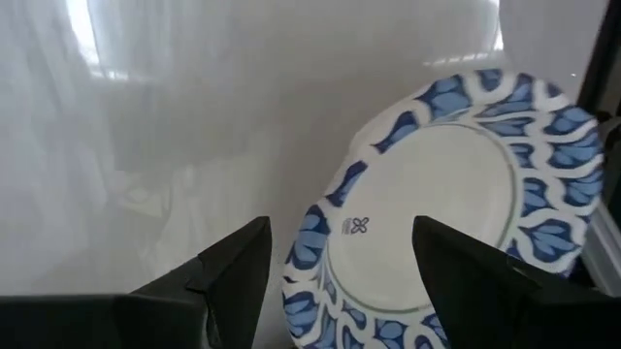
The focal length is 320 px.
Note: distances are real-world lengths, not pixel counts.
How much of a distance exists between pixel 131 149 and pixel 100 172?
0.053ft

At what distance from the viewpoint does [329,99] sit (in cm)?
15.9

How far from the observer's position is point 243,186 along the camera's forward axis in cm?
16.0

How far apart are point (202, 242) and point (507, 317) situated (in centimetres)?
14.1

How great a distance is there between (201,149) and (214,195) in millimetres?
24

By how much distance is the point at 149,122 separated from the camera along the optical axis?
0.135 m

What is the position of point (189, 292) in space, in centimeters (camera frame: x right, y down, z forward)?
(-2.3, 2.2, 5.9)

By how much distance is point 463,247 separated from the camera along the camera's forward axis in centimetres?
7.9

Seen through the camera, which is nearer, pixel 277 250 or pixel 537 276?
pixel 537 276

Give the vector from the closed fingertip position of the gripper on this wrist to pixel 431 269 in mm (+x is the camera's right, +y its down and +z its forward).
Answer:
(25, 8, -18)

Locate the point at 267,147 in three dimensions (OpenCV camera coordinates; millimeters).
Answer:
(-23, -15, 157)

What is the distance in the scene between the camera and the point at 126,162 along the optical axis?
0.137 m

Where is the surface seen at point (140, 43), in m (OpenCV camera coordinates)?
(-0.068, -0.053, 0.123)

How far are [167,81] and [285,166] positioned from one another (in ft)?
0.219

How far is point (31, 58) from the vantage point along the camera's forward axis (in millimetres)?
112

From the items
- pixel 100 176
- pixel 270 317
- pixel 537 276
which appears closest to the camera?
pixel 537 276

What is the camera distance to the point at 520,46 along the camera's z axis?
0.186 m

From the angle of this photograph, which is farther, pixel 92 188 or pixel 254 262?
pixel 92 188

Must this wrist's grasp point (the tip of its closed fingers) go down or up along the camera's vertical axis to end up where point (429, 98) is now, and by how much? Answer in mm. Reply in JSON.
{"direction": "up", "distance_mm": 52}

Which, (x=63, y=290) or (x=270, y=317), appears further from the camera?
(x=270, y=317)

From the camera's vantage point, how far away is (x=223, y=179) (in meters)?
0.155

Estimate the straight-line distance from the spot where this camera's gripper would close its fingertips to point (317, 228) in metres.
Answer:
0.020

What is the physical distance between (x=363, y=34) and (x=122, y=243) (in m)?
0.154

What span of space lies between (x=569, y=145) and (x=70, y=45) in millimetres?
229

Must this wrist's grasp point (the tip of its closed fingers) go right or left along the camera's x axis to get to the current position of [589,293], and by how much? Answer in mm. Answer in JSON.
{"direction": "right", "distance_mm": 41}

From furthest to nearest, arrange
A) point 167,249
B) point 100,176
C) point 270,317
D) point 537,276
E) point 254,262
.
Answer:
point 270,317
point 167,249
point 100,176
point 254,262
point 537,276

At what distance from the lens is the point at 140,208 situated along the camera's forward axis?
5.77 inches
